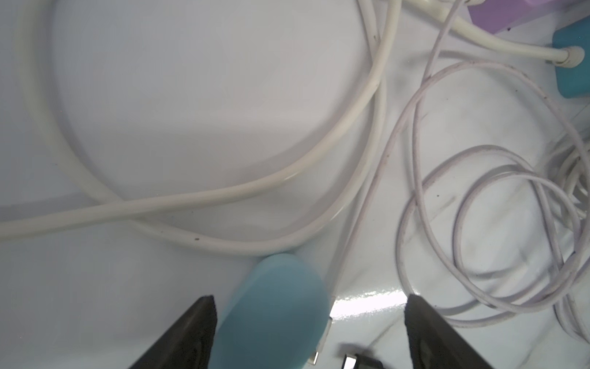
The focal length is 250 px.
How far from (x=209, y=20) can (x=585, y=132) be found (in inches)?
10.46

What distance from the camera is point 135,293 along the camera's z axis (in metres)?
0.117

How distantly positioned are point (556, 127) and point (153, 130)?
0.839ft

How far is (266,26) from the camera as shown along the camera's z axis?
0.124 m

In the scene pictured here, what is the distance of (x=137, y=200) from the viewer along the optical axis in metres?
0.113

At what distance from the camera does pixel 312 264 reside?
0.132 m

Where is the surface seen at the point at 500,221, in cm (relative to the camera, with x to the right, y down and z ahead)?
(13.4, 2.2, 15.2)

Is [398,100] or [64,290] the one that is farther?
[398,100]

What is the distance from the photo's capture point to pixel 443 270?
145mm

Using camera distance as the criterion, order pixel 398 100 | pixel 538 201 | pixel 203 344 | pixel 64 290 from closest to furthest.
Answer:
1. pixel 203 344
2. pixel 64 290
3. pixel 398 100
4. pixel 538 201

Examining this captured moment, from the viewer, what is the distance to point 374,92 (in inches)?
4.95

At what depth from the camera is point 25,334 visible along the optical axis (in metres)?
0.111

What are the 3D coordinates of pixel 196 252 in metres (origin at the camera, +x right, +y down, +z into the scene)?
(-0.046, 0.030, 0.122)

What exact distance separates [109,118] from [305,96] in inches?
3.55

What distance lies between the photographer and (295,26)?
0.415ft

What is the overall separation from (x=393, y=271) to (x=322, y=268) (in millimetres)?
43

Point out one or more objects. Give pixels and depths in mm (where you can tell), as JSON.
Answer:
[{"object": "bluetooth headset", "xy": [268, 323], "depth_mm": 98}, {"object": "loose black cable connector", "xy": [359, 366]}]

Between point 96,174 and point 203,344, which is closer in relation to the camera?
point 203,344
